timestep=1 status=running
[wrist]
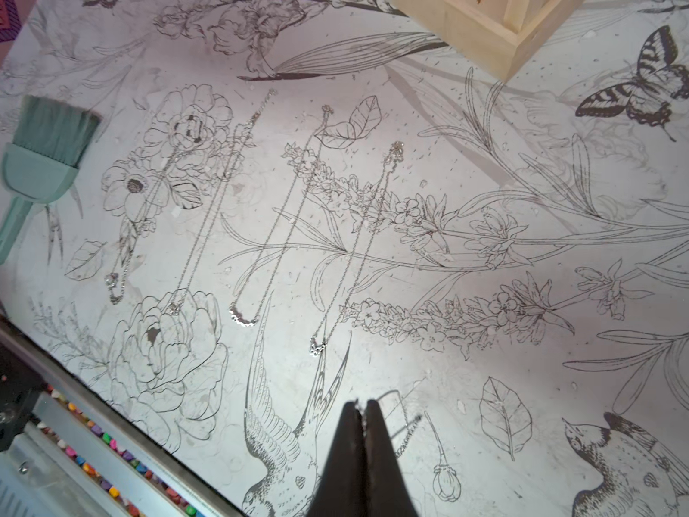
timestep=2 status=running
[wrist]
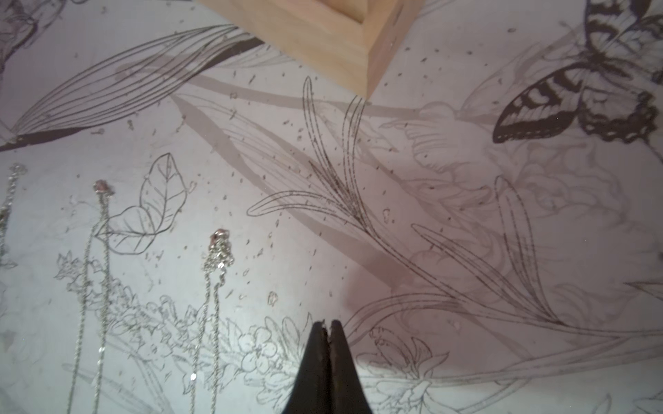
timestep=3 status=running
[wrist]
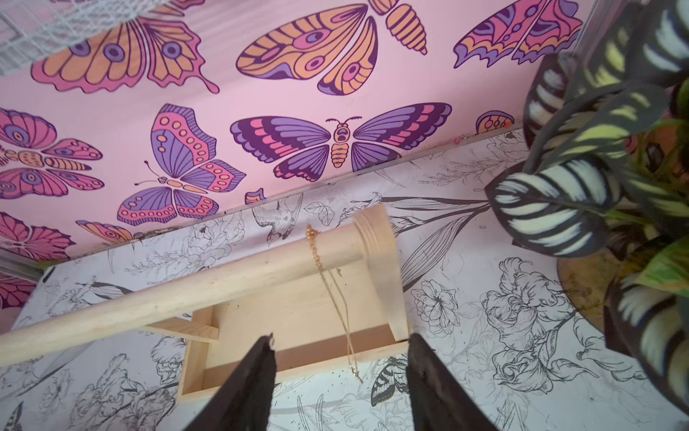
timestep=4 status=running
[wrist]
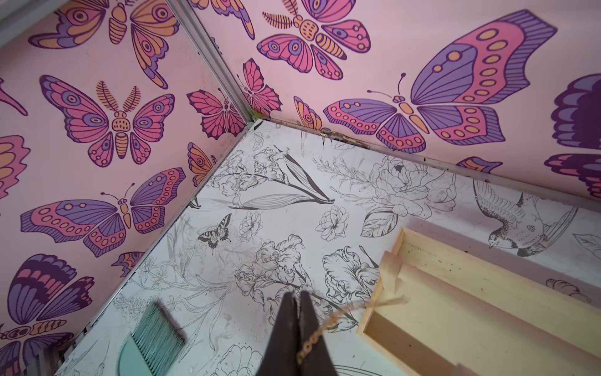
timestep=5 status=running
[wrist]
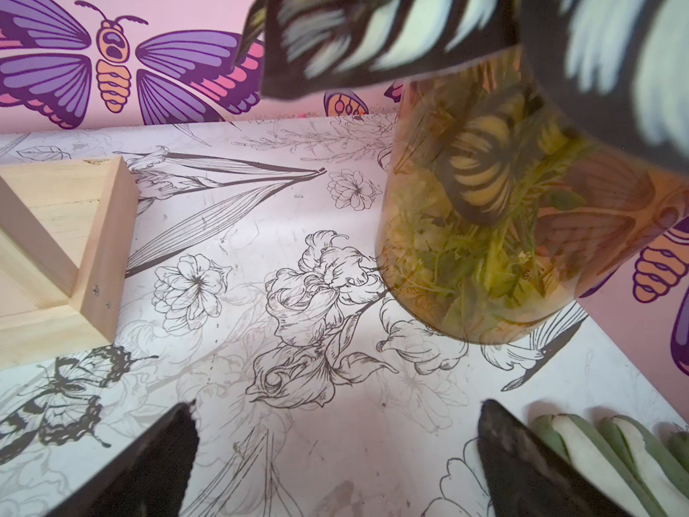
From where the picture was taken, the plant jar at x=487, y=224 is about 0.149 metres away.
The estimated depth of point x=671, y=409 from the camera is 0.198 metres.
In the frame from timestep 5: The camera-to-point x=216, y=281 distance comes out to 0.219 metres.
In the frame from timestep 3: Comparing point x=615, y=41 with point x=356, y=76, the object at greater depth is point x=356, y=76.
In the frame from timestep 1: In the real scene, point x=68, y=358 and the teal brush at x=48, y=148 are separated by 0.235 metres, point to point.
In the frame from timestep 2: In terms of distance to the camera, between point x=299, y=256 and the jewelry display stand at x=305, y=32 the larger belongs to point x=299, y=256.
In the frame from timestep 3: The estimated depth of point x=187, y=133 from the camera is 0.403 metres.
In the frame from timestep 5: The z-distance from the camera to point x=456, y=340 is 0.211 metres.
